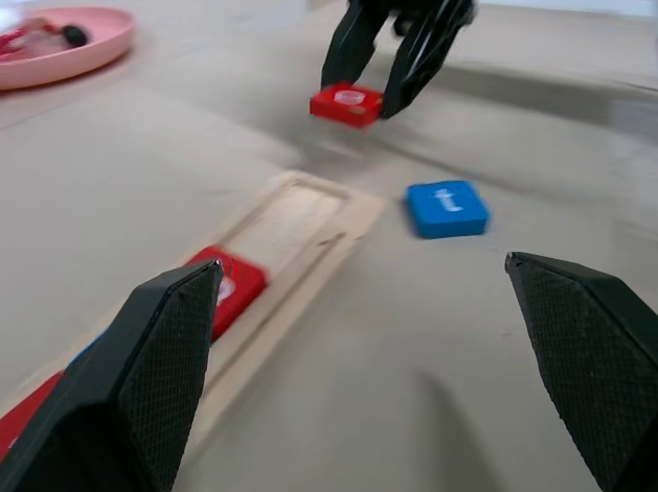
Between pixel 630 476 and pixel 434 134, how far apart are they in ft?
0.725

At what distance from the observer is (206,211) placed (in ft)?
0.654

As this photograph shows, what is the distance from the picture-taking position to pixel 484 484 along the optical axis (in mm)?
104

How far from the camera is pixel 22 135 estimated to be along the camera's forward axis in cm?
26.8

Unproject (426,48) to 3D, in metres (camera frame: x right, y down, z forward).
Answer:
(0.047, -0.096, 0.199)

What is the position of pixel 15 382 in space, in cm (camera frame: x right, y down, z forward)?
(-10.1, 4.4, 13.1)

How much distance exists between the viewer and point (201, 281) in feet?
0.295

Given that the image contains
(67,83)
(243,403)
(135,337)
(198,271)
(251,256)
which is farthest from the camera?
(67,83)

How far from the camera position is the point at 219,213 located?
198mm

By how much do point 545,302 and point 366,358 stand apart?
0.065 meters

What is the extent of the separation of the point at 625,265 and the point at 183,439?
17.7 cm

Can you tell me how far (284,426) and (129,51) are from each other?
0.408 metres

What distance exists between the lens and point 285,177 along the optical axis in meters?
0.215

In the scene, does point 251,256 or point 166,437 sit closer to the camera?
point 166,437

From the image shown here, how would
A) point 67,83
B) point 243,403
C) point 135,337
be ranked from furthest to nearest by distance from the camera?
point 67,83, point 243,403, point 135,337

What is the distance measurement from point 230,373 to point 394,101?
14.6cm

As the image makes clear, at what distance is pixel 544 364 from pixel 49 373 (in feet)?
0.473

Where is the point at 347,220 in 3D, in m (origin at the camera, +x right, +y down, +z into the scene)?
(0.009, -0.011, 0.187)

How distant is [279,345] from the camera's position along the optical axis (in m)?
0.138

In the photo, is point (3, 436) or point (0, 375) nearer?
point (3, 436)

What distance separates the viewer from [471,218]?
0.583ft

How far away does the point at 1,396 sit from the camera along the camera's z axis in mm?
127

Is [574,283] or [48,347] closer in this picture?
[574,283]
